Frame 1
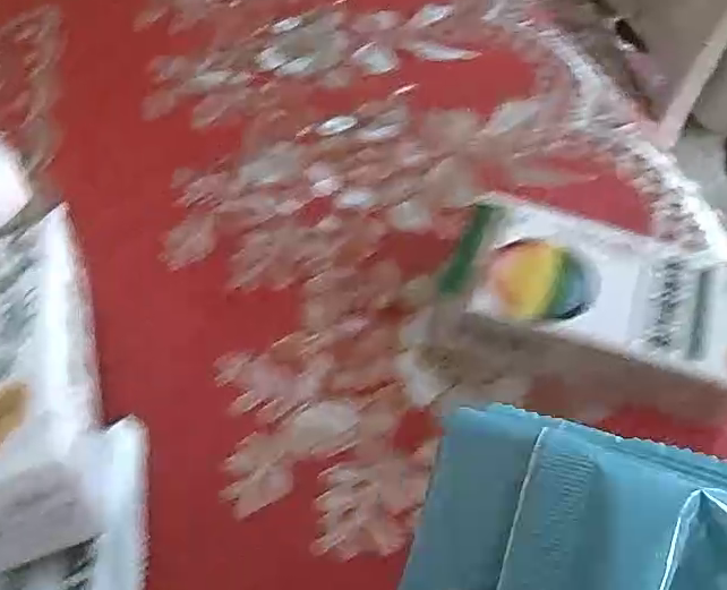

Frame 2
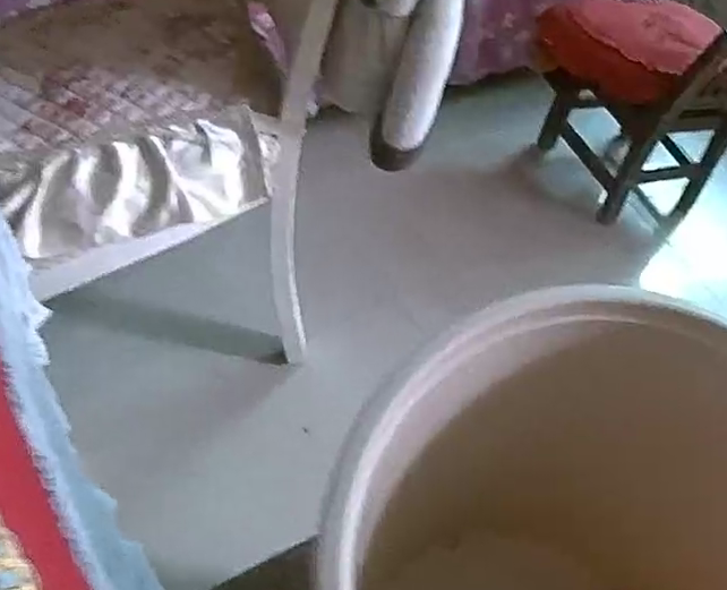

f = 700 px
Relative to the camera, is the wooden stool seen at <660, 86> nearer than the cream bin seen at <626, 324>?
Nope.
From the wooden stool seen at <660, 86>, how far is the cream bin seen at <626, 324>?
97.5 cm.
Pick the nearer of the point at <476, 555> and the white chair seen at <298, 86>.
The point at <476, 555>.
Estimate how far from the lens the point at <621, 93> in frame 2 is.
115.5 cm.
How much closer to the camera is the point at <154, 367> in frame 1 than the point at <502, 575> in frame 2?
19.5 cm.
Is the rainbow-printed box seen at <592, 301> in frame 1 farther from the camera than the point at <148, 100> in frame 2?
Nope.
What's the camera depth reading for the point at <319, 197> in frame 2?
129.9 cm.
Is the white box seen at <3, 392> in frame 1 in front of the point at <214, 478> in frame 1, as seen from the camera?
Yep.
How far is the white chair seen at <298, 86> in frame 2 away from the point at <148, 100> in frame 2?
16.2 cm.
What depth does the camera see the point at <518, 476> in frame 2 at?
39.1 cm.
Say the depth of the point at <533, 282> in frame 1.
21.1 cm.
